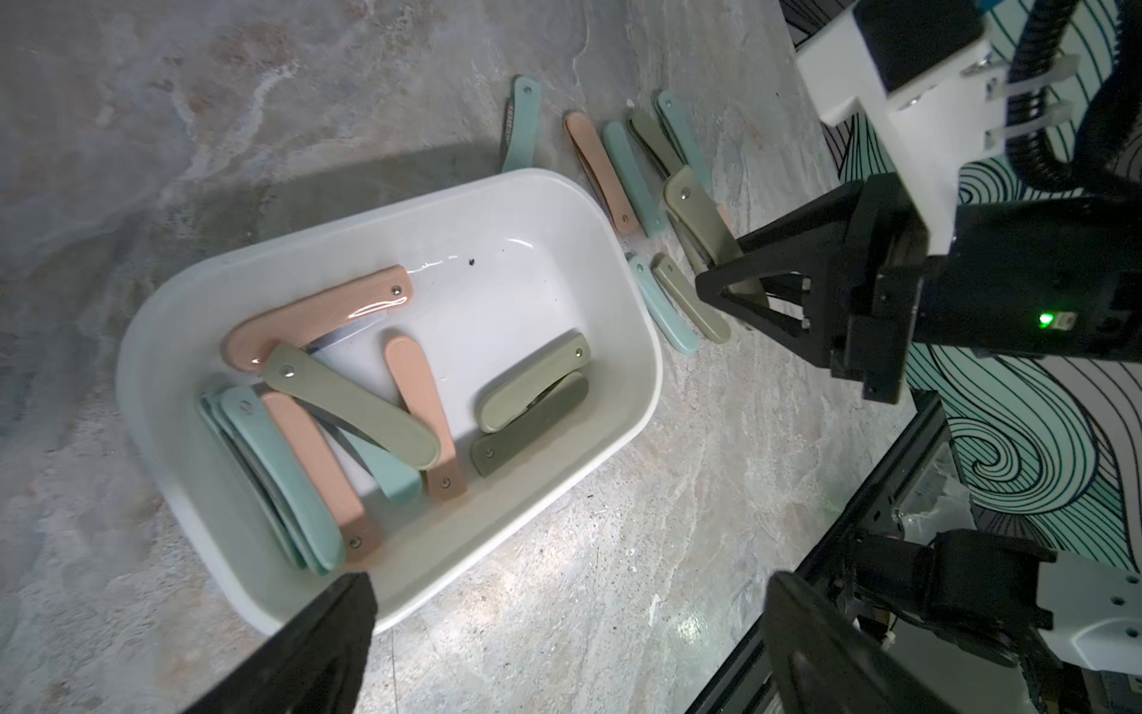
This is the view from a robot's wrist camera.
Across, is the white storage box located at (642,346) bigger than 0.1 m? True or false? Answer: true
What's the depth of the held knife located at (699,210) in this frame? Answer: approximately 0.242 m
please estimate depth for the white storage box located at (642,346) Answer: approximately 0.269 m
